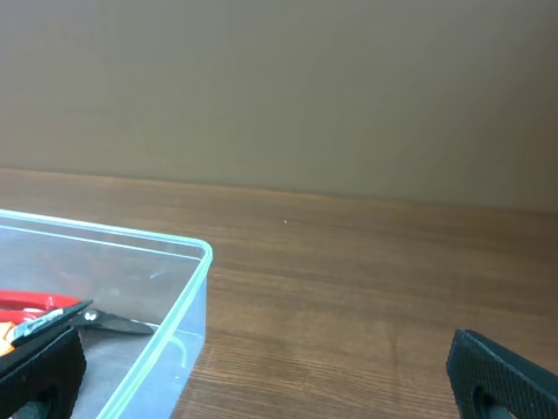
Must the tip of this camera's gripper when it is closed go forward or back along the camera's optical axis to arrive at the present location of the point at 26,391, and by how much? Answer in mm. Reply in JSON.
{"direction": "back", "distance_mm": 23}

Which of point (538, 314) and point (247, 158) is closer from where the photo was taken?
point (538, 314)

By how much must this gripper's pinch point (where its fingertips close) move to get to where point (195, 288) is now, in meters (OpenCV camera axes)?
(-0.057, 0.022, 0.174)

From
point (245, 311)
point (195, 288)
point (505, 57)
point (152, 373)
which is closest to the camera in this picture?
point (152, 373)

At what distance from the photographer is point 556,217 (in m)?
0.592

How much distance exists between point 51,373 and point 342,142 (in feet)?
1.831

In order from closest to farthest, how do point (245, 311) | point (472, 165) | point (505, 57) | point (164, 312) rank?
point (164, 312)
point (245, 311)
point (505, 57)
point (472, 165)

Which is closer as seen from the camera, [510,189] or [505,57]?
[505,57]

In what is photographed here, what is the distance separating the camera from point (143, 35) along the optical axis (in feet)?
1.838

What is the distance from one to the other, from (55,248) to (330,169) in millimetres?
418

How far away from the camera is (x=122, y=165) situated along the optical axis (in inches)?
26.44

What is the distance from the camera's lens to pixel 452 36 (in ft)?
1.669

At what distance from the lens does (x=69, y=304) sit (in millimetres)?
348

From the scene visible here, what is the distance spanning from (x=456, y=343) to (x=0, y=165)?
85.0cm

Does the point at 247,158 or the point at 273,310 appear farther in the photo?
the point at 247,158

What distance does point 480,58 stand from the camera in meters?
0.517

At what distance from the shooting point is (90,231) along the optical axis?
1.070 ft

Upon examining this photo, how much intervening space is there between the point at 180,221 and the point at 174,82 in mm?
226

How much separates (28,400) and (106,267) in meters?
0.287

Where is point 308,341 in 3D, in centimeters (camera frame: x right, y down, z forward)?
(2.7, 12.1, 34.8)

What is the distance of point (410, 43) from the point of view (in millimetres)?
519

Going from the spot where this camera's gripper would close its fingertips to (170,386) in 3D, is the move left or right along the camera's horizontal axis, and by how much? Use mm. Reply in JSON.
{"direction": "left", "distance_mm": 80}

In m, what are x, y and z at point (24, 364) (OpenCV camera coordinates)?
(-0.049, 0.030, 0.071)

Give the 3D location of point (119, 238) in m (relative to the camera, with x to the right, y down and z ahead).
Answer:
(-0.138, 0.025, 0.322)

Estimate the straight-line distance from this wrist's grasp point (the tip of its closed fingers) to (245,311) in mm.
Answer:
296

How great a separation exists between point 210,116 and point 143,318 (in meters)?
0.358

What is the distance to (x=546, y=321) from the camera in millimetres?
382
